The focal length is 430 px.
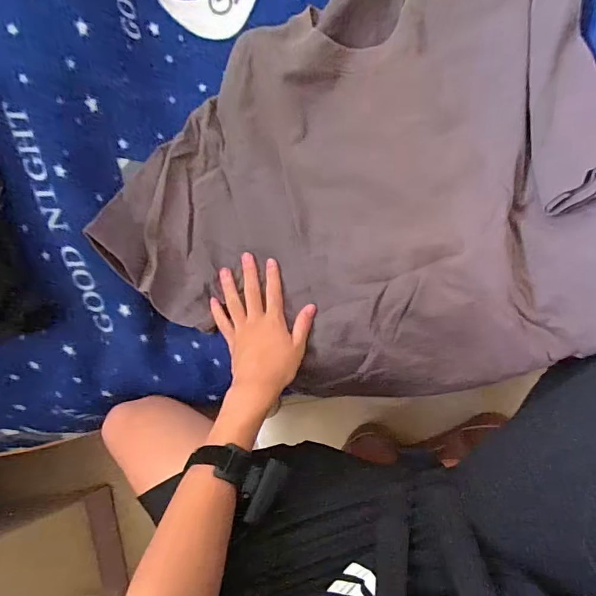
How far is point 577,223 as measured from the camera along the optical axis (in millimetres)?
449

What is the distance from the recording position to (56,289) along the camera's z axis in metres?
0.57

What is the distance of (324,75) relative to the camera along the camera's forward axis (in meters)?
0.57

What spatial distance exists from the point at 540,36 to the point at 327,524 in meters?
0.59

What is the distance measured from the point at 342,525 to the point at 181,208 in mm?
425

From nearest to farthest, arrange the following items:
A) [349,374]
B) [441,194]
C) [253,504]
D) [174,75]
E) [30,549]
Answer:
[253,504]
[441,194]
[349,374]
[174,75]
[30,549]

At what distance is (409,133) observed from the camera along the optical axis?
533 millimetres

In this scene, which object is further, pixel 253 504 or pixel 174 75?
pixel 174 75

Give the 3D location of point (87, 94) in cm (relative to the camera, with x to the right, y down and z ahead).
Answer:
(-22.8, -21.8, 58.8)

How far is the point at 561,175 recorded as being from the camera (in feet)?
1.53

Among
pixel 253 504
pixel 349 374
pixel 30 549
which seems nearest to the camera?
pixel 253 504

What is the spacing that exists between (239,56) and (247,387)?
0.40 m

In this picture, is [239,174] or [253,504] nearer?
[253,504]

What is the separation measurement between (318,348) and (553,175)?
334mm

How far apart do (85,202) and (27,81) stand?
127mm

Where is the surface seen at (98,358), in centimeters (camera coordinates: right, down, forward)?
(-24.5, 8.6, 58.5)

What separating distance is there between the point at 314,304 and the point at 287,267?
5.8 centimetres

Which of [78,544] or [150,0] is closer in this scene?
[150,0]

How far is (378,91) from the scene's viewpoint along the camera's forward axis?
1.821 ft

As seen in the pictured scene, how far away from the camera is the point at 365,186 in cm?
53.7

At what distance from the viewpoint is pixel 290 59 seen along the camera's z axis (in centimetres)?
58.2

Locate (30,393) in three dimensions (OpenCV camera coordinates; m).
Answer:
(-0.349, 0.138, 0.624)

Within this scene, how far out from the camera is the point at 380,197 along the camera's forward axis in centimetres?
52.4
